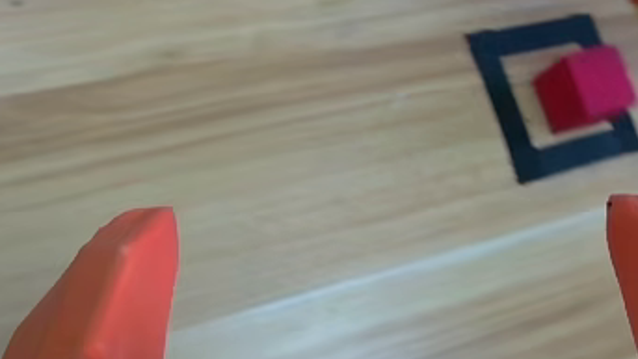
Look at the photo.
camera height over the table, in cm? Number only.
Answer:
38.3
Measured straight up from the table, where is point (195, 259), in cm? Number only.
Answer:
0.0
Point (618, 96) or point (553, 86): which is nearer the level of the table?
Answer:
point (553, 86)
